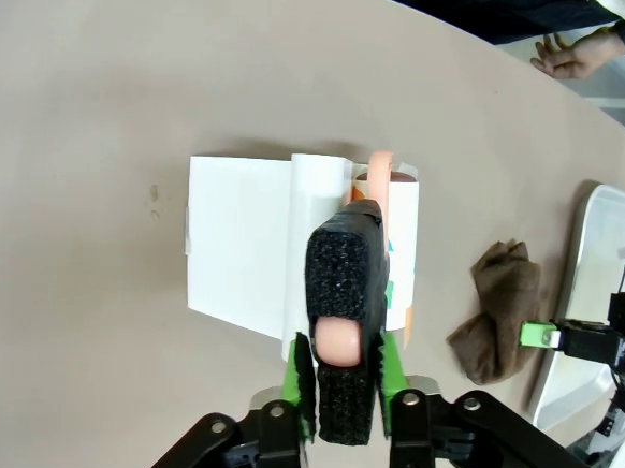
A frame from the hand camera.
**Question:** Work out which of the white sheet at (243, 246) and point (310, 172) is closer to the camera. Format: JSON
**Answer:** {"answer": "point (310, 172)"}

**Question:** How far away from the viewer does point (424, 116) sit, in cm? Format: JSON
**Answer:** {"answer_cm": 30.6}

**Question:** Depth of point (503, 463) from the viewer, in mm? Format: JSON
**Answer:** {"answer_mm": 75}

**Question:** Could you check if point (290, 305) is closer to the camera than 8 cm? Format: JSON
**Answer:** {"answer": false}

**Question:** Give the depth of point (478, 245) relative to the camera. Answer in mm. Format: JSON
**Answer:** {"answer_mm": 356}

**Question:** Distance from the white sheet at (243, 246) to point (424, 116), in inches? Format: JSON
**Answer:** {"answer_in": 7.4}

